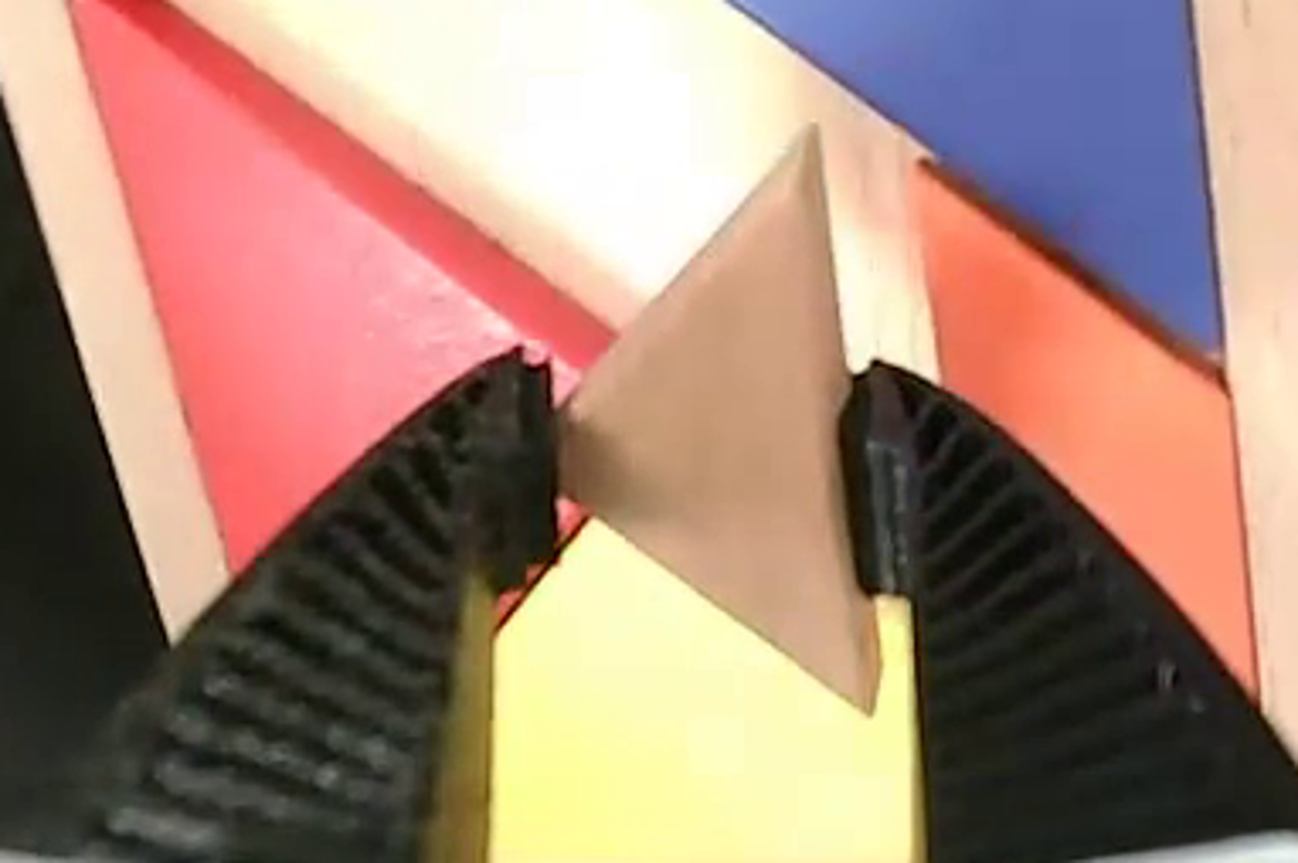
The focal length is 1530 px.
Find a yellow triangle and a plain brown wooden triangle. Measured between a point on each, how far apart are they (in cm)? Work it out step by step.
Yellow triangle: pixel (667, 749), depth ~ 16.4 cm
Plain brown wooden triangle: pixel (732, 416), depth ~ 12.1 cm
Difference across the image ~ 4.2 cm
Depth difference = 16.4 - 12.1 = 4.3 cm
Straight-line distance = sqrt(difference across the image**2 + depth difference**2) = sqrt(4.2**2 + 4.3**2) = 6.0 cm
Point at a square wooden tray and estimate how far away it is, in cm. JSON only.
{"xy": [1258, 93], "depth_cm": 13.6}
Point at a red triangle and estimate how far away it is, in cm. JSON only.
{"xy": [290, 232], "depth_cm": 15.5}
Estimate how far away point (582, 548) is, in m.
0.159
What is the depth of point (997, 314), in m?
0.144
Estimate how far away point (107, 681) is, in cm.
17.6
